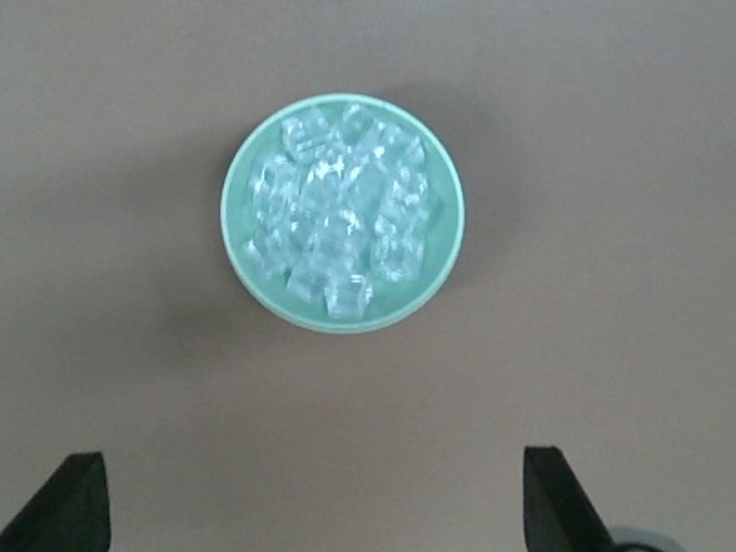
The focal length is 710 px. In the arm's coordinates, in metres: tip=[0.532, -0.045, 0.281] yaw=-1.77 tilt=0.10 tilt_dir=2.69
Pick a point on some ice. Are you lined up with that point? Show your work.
Ice: pixel (343, 214)
Spot straight below the gripper: (350, 219)
Error right in the picture ~ -0.004 m
Error up in the picture ~ 0.003 m
Picture right, in the arm's axes = (cos(yaw), sin(yaw)) = (cos(-1.77), sin(-1.77)) = (-0.198, -0.980)
Picture up, in the arm's axes = (-sin(yaw), cos(yaw)) = (0.980, -0.198)
Move = error right * picture right + error up * picture up = -0.004 * (-0.198, -0.980) + 0.003 * (0.980, -0.198) = (0.004, 0.003) m
Goal = tip + move = (0.532, -0.045) + (0.004, 0.003) = (0.536, -0.042) m
Length of the move = sqrt(0.004**2 + 0.003**2) = 0.005 m
Lined up (within 0.02 m)? 0.005 < 0.02, so yes
